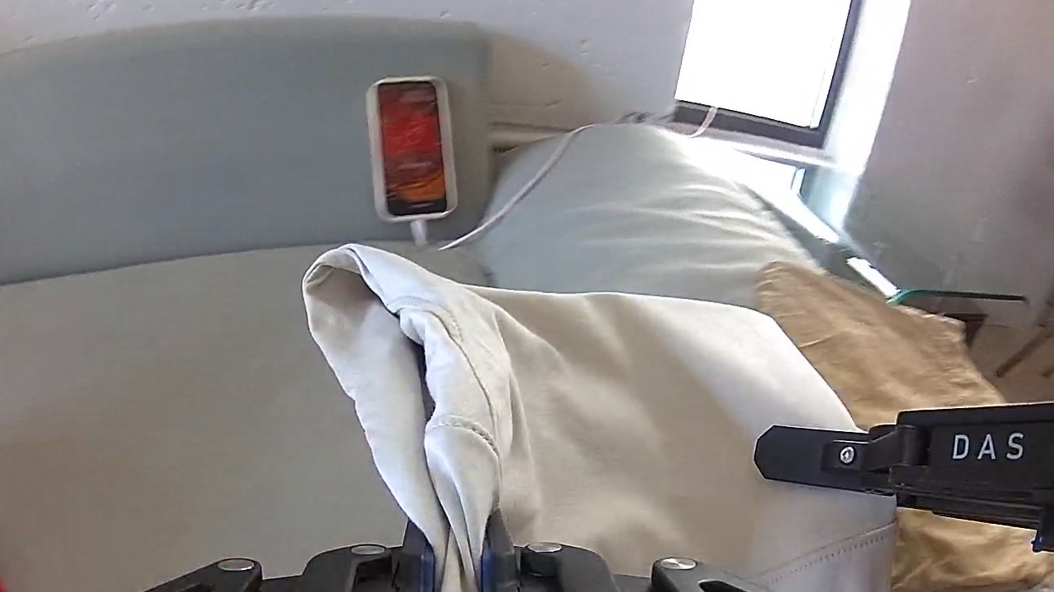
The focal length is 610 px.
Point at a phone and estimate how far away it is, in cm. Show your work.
Pixel: (412, 149)
Opposite edges: (371, 151), (451, 145)
Span in the image = √((451 − 371)² + (151 − 145)²) = 80 px
Real span ≈ 8.9 cm
Distance = focal length × real span / span in the image = 610 × 8.9 / 80 = 67.9 cm
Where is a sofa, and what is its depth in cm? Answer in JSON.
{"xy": [112, 374], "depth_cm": 44.0}
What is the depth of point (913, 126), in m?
0.977
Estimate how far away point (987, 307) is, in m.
0.731
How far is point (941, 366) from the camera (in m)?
0.351
